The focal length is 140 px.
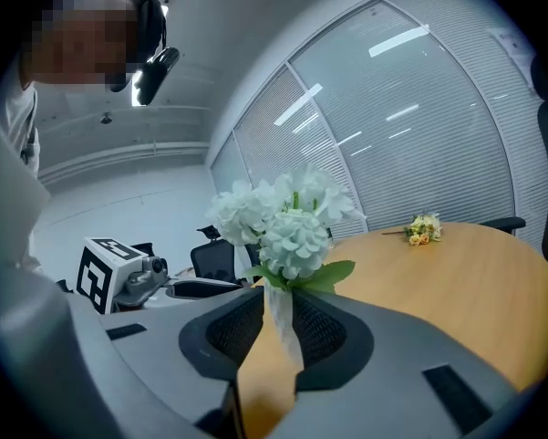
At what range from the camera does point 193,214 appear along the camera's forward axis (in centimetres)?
230.5

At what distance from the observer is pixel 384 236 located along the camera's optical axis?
578mm

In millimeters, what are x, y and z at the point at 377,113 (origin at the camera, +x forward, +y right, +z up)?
(618, 651, 669)

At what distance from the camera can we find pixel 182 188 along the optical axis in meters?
2.274

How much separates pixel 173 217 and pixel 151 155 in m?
1.154

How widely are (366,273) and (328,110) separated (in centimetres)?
109.0

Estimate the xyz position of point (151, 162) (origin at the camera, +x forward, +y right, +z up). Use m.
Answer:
(2.008, -2.330, 1.090)

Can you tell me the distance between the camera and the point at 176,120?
1973 mm

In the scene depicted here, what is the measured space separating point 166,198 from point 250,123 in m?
1.920

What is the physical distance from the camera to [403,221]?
677mm

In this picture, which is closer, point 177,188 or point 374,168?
point 374,168

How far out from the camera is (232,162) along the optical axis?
1.883 metres

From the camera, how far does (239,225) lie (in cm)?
10.4

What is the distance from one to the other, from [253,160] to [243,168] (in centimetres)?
23.0

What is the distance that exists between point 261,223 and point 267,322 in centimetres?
35.9

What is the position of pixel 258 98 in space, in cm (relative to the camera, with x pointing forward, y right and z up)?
(125.4, -17.7, 137.0)

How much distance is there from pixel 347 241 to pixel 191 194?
2.606 meters

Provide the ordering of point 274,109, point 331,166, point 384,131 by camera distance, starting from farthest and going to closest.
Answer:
point 274,109 > point 331,166 > point 384,131

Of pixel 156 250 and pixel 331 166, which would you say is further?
pixel 156 250

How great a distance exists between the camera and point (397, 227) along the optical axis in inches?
24.11

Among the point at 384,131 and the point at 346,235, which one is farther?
the point at 346,235

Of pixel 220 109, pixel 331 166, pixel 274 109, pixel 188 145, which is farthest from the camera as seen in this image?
pixel 188 145

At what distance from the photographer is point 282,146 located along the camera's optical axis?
1222mm
